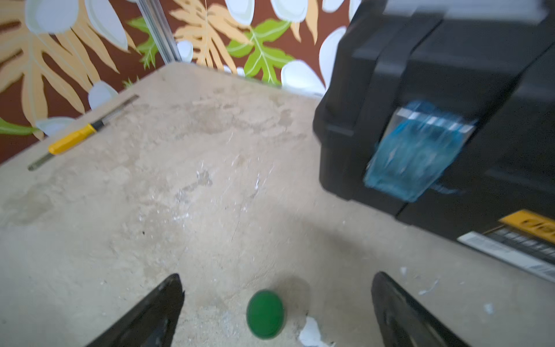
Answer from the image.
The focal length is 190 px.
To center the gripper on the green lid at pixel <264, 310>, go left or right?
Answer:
left
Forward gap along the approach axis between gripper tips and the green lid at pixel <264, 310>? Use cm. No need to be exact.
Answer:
3
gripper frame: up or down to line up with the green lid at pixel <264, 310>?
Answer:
down
